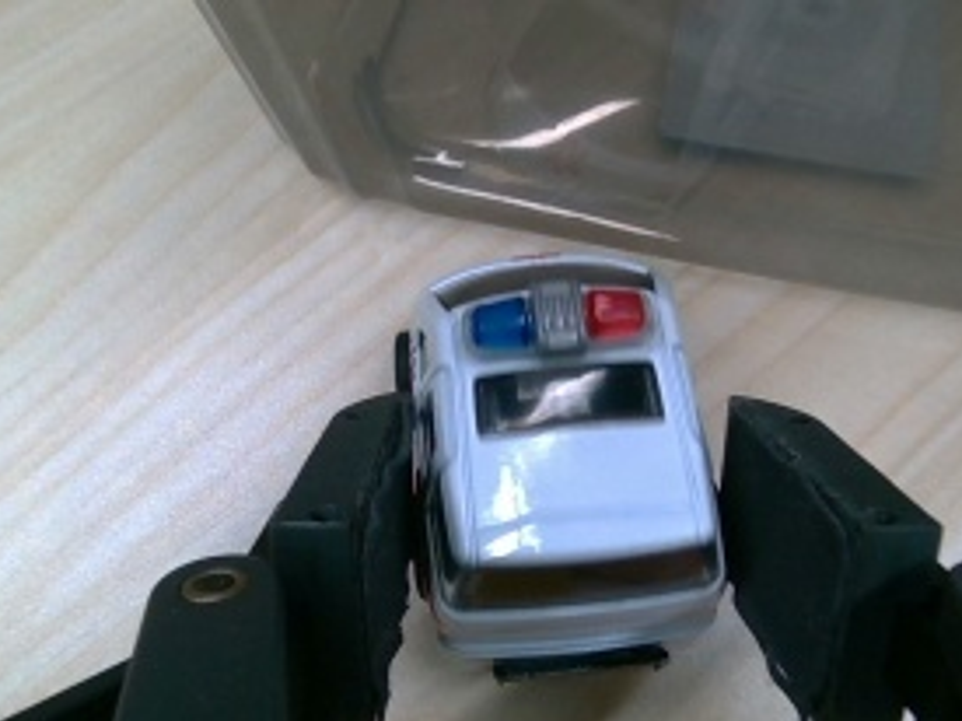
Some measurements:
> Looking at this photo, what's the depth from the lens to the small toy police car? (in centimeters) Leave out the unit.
8.6
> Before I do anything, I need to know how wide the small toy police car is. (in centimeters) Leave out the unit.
3.4
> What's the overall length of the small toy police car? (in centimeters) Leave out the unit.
4.8
